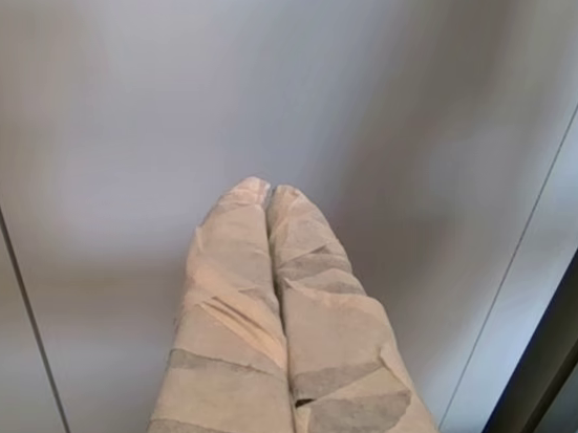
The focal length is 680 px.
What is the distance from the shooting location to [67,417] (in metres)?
0.700

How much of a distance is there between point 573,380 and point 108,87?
0.615 m

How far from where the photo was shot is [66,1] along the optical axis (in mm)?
403

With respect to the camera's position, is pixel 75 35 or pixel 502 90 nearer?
pixel 75 35

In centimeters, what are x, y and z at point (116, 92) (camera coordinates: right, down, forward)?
(-11.8, -8.3, 45.3)

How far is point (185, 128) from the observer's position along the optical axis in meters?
0.488

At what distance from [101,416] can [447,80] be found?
0.486 m

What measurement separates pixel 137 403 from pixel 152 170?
0.315 meters

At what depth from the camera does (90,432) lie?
72.9 cm

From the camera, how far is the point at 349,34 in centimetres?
47.1

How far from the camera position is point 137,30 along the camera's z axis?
1.404ft

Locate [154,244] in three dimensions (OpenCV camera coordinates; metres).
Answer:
(-0.114, 0.023, 0.559)

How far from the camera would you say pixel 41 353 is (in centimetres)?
61.8

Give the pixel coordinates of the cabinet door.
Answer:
[215,37]

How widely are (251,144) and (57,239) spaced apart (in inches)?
6.74

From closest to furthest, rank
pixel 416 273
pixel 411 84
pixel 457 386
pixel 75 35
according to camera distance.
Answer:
pixel 75 35 < pixel 411 84 < pixel 416 273 < pixel 457 386

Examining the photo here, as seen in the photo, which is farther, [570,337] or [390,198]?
[570,337]

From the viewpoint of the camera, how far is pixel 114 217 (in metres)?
0.526
